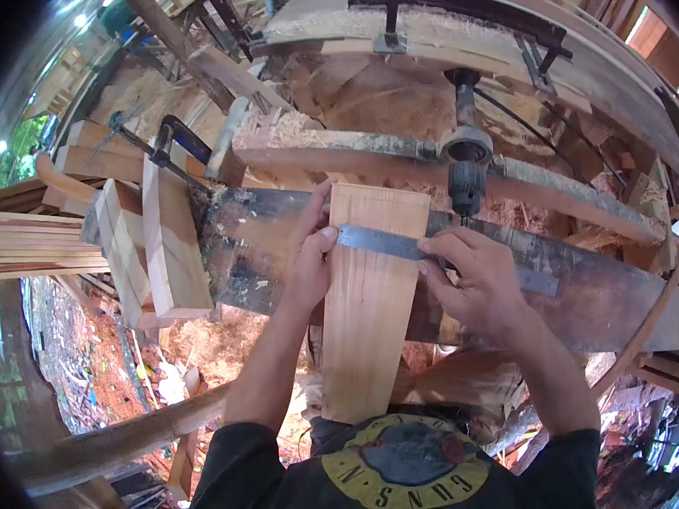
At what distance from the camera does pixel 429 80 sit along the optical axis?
732 mm

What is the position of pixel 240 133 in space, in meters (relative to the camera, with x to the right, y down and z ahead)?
(-0.216, -0.262, 0.492)

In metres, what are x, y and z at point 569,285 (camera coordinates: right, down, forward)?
(0.440, 0.053, 0.356)

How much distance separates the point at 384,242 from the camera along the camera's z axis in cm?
30.4

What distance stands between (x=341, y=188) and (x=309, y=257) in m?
0.088

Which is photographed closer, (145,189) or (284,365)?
(284,365)

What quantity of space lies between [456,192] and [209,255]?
0.461 metres

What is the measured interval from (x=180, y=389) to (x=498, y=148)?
6.985 feet

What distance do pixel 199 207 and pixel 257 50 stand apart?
0.429 m

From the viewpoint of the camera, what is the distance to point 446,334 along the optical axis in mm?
374

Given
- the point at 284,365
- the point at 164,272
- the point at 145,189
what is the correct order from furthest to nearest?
the point at 145,189 → the point at 164,272 → the point at 284,365

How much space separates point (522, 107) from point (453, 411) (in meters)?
1.716

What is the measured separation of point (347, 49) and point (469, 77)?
10.41 inches

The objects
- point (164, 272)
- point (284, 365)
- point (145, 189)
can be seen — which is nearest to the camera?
point (284, 365)

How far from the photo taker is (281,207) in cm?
47.1

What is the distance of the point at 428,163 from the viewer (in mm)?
454

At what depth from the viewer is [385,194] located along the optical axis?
0.944 feet

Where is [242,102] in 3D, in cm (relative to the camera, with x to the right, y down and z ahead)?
(-23.2, -35.6, 50.6)

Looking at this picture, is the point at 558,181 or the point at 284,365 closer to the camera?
the point at 284,365

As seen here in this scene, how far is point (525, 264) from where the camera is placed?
37.9 centimetres

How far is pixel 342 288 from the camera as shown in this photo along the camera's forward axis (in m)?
0.331

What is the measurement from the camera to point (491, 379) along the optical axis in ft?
1.388
